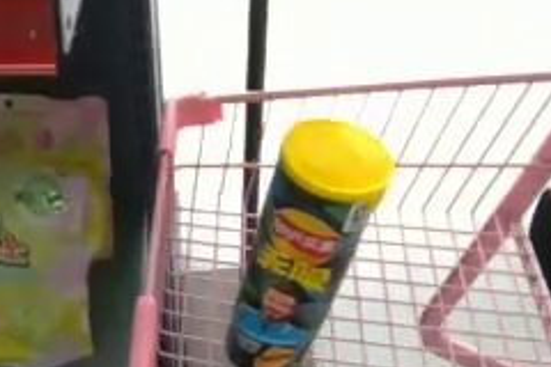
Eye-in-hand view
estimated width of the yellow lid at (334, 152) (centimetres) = 6
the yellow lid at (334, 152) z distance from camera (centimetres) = 45
